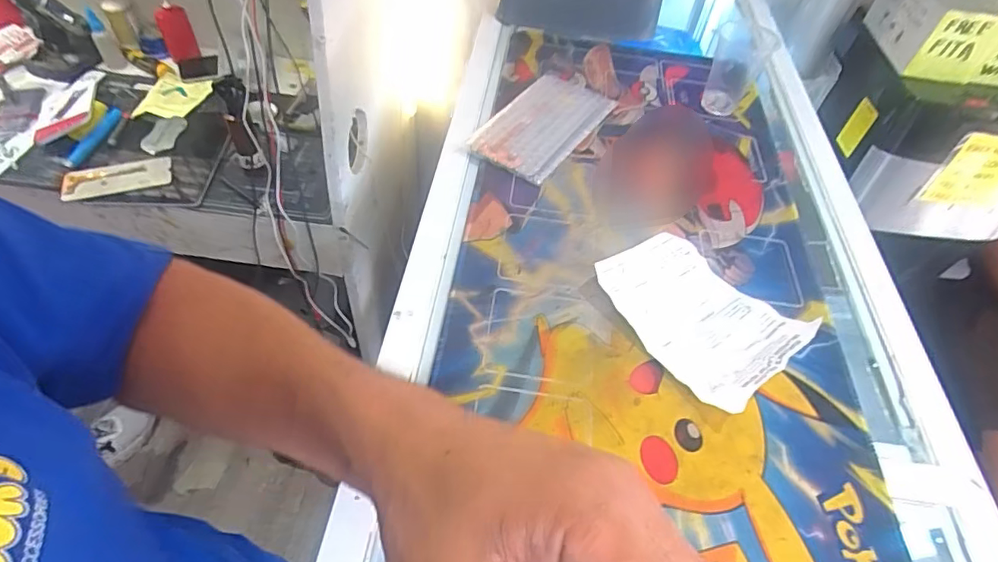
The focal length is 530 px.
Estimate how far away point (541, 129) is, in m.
0.536
